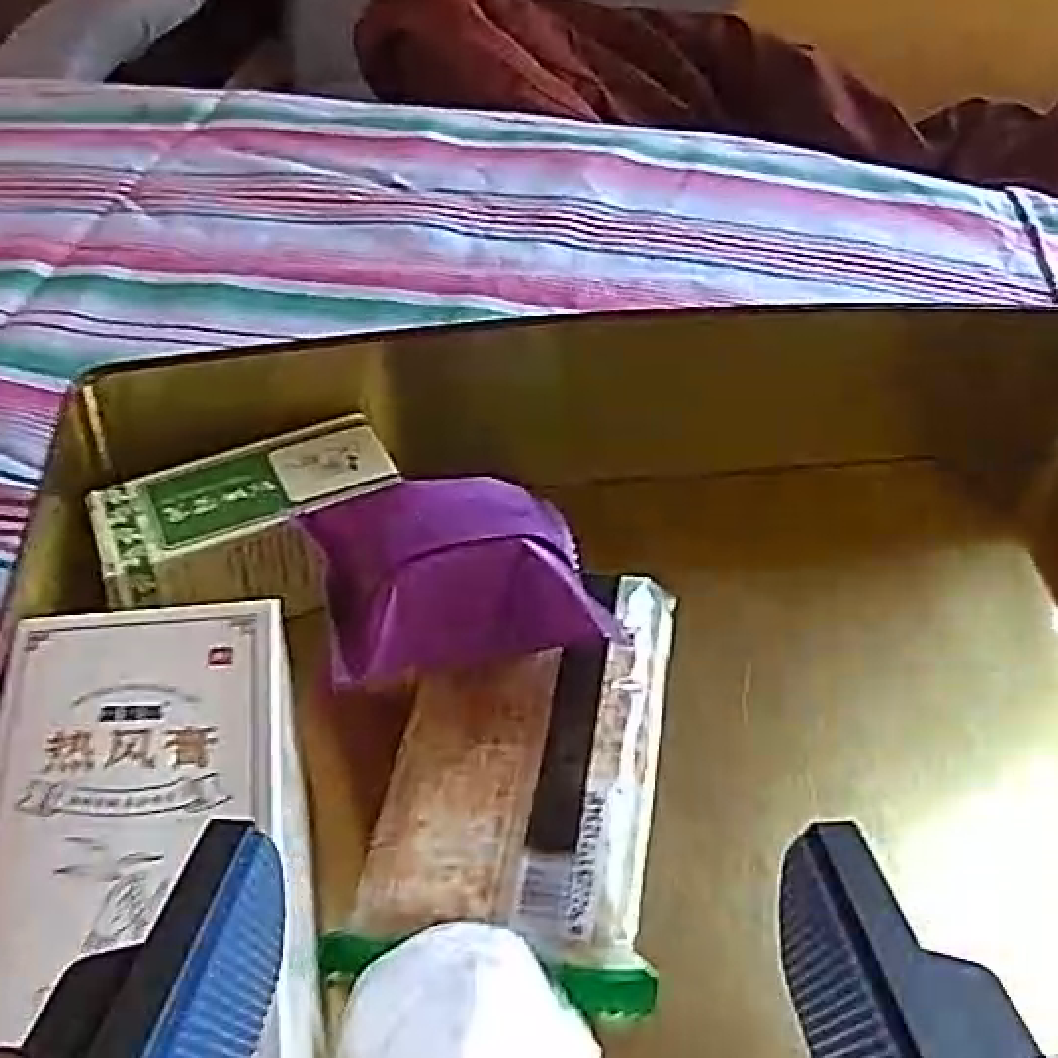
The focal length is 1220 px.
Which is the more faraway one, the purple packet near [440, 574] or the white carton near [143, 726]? The purple packet
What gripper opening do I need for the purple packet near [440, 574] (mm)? 48 millimeters
